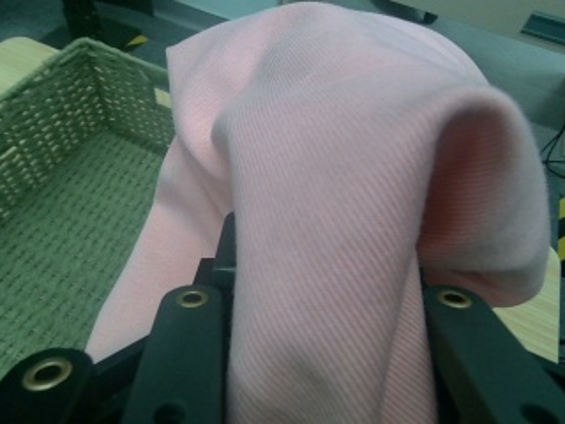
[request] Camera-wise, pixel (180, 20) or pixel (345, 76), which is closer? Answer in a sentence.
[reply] Looking at pixel (180, 20) and pixel (345, 76), what sits nearer the lens is pixel (345, 76).
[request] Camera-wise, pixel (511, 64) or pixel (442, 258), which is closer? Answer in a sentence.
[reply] Looking at pixel (511, 64) and pixel (442, 258), what sits nearer the lens is pixel (442, 258).
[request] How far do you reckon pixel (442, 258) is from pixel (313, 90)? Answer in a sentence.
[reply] Pixel (442, 258) and pixel (313, 90) sit about 4.9cm from each other.
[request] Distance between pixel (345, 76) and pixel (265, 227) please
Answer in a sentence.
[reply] From pixel (345, 76) to pixel (265, 227) it is 3.7cm.
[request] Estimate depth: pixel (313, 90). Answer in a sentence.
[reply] The estimated depth of pixel (313, 90) from the camera is 8.0cm.
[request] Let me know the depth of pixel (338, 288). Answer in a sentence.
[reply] The z-distance from the camera to pixel (338, 288) is 6.3cm.
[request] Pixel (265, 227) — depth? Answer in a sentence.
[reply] Pixel (265, 227) is at a depth of 7.0cm.
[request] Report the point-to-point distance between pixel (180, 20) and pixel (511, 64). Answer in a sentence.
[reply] The straight-line distance between pixel (180, 20) and pixel (511, 64) is 146.3cm.
